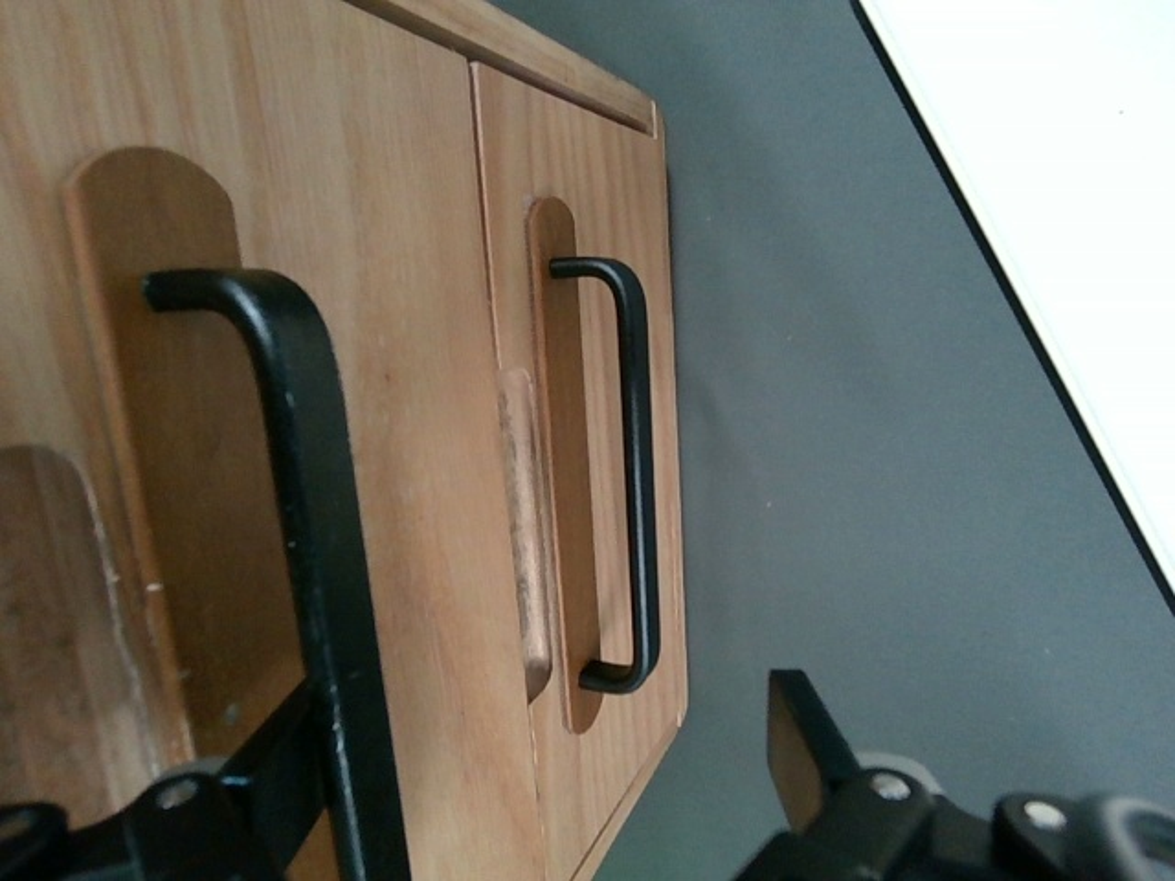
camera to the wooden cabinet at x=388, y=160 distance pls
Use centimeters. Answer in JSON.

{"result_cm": 18.5}

